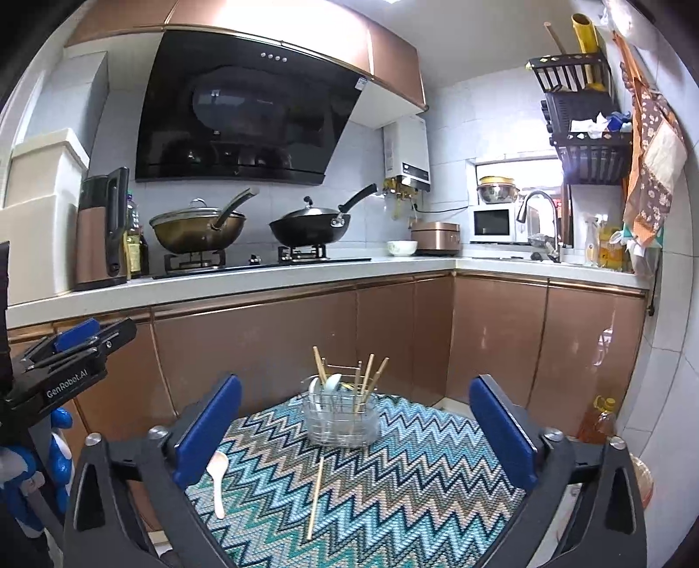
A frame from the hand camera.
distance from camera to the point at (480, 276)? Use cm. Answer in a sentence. The camera sees the point at (480, 276) at a depth of 108.8 centimeters.
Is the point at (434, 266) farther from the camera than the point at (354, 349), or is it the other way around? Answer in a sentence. Measured from the camera, the farther of the point at (434, 266) and the point at (354, 349) is the point at (434, 266).
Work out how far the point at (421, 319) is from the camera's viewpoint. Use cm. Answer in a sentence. The point at (421, 319) has a depth from the camera of 104.4 centimeters.
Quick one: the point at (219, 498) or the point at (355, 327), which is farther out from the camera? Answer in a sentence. Comparing the point at (355, 327) with the point at (219, 498), the object at greater depth is the point at (355, 327).
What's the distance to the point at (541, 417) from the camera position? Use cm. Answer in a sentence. From the viewpoint of this photo, the point at (541, 417) is 88.7 centimeters away.
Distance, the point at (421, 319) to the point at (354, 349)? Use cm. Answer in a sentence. The point at (421, 319) and the point at (354, 349) are 35.4 centimeters apart.
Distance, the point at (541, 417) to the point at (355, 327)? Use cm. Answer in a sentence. The distance from the point at (541, 417) to the point at (355, 327) is 92.6 centimeters.
